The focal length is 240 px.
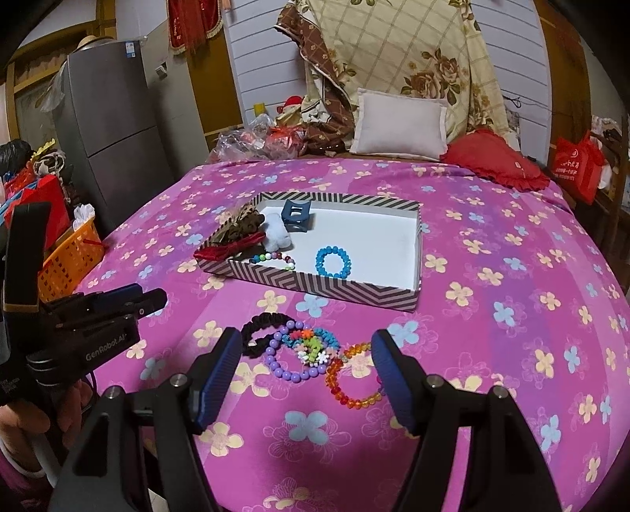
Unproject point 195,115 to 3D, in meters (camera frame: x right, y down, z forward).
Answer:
(-0.748, -1.062, 1.292)

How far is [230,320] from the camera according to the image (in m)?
0.290

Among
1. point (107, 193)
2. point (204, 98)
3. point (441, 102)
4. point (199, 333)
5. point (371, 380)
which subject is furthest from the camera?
point (204, 98)

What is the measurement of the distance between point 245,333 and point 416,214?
34.7 centimetres

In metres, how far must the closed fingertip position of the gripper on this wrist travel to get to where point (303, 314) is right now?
0.154

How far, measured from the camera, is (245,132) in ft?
3.313

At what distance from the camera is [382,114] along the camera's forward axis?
32.91 inches

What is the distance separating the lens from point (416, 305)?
10.37 inches

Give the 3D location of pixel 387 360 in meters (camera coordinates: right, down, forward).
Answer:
(0.036, 0.039, 0.094)

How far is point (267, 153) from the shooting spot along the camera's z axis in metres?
0.947

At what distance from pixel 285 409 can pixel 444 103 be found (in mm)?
1222

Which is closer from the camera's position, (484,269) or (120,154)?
(484,269)

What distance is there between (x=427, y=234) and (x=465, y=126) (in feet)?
2.718

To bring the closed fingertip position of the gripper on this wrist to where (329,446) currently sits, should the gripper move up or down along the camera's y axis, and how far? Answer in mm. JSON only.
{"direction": "down", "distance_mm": 113}

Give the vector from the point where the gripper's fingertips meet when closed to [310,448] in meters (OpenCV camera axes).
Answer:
(0.004, 0.116, 0.036)

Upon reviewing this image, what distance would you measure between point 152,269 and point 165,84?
1.714m

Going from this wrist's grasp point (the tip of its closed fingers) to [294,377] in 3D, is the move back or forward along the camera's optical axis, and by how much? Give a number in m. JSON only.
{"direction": "forward", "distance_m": 0.085}

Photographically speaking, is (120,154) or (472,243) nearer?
(472,243)

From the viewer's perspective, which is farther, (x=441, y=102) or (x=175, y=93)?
(x=175, y=93)

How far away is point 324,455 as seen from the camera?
0.158 m

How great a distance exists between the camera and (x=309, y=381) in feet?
0.710

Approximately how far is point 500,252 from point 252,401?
0.421m

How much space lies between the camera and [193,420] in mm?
61

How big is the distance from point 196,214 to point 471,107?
1135 millimetres

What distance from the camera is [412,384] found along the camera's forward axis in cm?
7.2

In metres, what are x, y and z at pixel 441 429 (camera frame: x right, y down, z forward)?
(0.040, 0.047, 0.050)

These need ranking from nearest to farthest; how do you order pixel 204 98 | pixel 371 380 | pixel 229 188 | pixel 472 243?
pixel 371 380
pixel 472 243
pixel 229 188
pixel 204 98
